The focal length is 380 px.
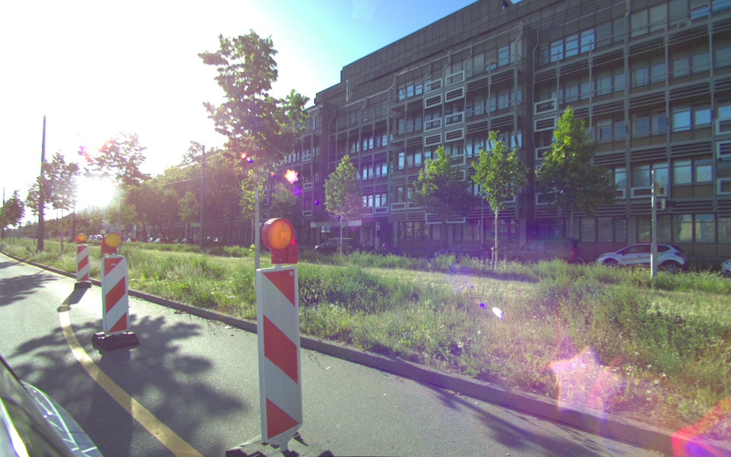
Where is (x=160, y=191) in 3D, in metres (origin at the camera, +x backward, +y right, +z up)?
(-71.10, -37.22, 6.42)

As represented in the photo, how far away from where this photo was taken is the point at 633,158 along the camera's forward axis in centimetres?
3016

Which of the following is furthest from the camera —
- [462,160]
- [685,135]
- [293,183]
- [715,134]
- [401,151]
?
[293,183]

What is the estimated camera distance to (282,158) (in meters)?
8.54

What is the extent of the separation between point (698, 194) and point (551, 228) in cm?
1036

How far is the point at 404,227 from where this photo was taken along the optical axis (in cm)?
4377

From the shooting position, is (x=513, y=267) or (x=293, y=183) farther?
(x=293, y=183)

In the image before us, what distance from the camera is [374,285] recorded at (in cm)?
850

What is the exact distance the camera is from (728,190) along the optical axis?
83.6ft

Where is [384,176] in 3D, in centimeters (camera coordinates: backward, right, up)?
(-4967, 323, 643)

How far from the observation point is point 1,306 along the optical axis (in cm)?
838

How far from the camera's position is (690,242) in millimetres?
27580

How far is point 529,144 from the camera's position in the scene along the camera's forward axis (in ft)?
112

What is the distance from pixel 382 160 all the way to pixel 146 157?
36751 mm

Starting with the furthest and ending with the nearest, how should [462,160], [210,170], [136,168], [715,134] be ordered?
[210,170] > [462,160] > [715,134] > [136,168]

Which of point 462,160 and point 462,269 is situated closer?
point 462,269

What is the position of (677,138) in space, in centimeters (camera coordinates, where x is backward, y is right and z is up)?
(-2822, 2363, 644)

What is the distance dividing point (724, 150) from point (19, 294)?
38518mm

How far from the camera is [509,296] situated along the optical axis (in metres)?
9.00

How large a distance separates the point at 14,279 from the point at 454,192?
26.5m

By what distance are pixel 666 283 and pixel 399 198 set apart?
34270mm

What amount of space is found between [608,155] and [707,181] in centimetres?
640

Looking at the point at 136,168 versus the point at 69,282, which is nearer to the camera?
the point at 69,282
